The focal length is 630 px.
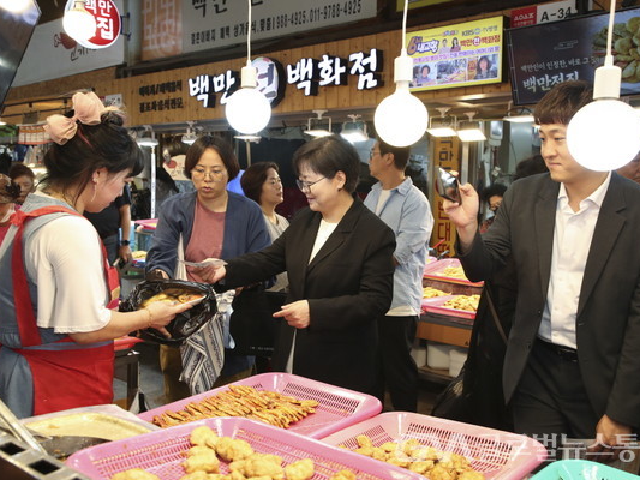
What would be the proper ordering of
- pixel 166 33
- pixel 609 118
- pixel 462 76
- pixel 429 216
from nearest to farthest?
pixel 609 118 < pixel 429 216 < pixel 462 76 < pixel 166 33

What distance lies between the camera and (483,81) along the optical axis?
259 inches

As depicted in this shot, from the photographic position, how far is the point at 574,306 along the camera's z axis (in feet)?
7.83

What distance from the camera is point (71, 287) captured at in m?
2.09

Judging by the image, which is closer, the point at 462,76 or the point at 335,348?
the point at 335,348

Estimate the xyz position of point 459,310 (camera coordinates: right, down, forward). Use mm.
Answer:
(1116, 563, 5016)

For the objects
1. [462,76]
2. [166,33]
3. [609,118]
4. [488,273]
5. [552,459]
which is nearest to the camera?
[609,118]

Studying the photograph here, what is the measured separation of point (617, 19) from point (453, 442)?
15.5 feet

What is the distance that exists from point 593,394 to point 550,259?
1.73 feet

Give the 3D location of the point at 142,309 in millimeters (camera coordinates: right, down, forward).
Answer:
(-730, 284, 2581)

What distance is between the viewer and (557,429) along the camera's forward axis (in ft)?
8.09

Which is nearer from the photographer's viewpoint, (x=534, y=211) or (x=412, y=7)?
(x=534, y=211)

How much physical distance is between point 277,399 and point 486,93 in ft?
16.9

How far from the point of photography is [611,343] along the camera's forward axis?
7.67 ft

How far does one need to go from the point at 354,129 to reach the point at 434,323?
2959 mm

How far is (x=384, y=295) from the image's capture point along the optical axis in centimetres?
289

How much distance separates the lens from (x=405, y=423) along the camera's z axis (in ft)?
7.08

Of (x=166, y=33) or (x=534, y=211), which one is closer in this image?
(x=534, y=211)

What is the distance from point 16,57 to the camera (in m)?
2.89

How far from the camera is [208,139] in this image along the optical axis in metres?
3.94

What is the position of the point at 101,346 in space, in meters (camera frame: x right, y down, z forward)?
(-0.80, 0.39, 2.31)

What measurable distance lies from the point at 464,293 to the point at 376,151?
70.9 inches

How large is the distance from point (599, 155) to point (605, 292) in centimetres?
77
